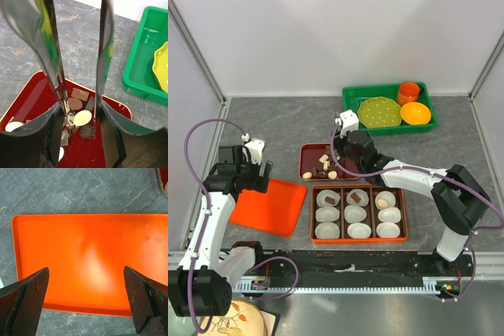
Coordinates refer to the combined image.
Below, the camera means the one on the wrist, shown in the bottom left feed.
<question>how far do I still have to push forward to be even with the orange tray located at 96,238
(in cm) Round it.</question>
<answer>11 cm more.</answer>
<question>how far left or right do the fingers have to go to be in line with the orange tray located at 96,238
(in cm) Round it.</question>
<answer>Close to 2 cm to the right.</answer>
